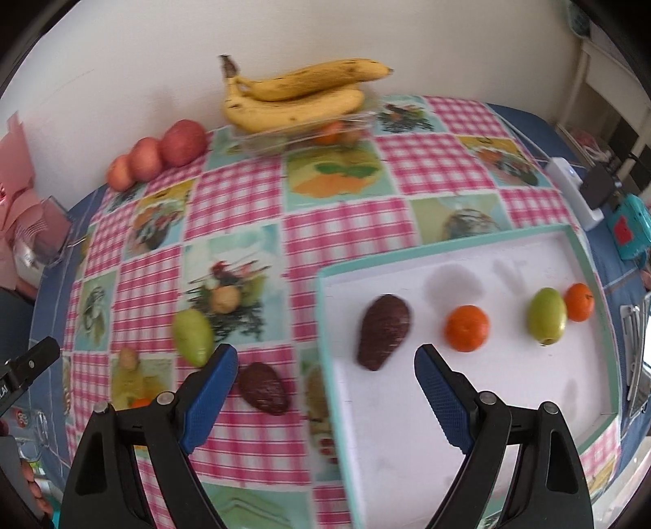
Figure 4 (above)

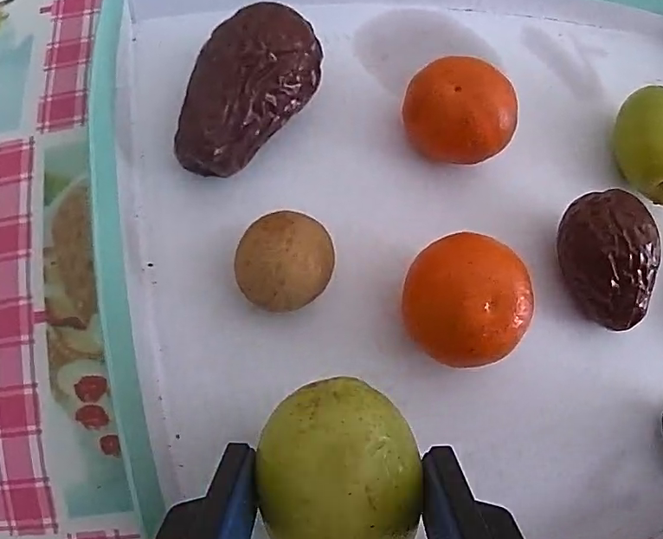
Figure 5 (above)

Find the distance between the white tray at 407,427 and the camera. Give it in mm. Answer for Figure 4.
159 millimeters
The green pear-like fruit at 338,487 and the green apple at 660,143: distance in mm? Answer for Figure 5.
159 millimeters
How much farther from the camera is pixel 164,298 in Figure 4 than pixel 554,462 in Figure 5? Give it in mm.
84 millimeters
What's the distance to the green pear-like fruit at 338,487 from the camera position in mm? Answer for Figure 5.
100 millimeters
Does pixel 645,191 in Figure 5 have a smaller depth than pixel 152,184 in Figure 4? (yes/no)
yes
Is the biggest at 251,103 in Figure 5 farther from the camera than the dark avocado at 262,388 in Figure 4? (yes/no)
no
